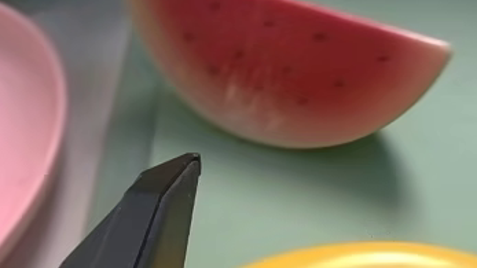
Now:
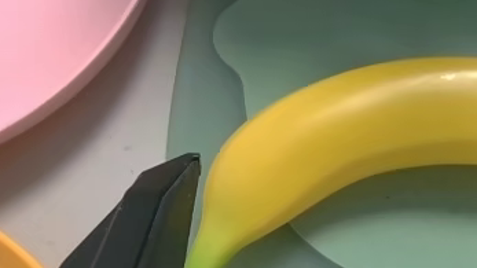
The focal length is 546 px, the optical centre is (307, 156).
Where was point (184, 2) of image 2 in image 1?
[85, 190]
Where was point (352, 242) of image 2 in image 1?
out of view
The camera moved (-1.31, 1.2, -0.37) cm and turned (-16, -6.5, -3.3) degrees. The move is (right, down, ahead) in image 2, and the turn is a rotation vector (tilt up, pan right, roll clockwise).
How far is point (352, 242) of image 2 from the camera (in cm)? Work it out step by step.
In image 1: out of view, so can't triangulate
Estimated depth ≈ 19.0 cm
